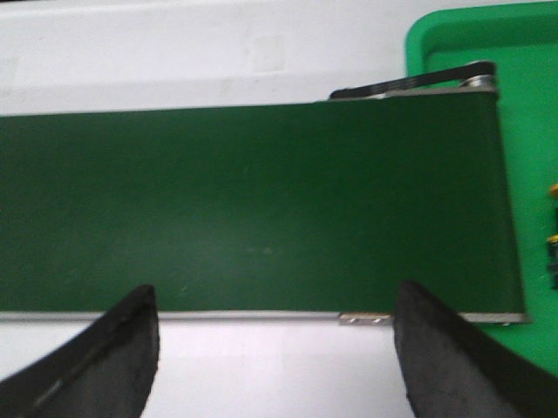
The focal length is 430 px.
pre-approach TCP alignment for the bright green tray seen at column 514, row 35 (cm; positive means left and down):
[-20.5, -7.2]
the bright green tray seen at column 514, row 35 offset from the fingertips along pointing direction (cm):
31.1
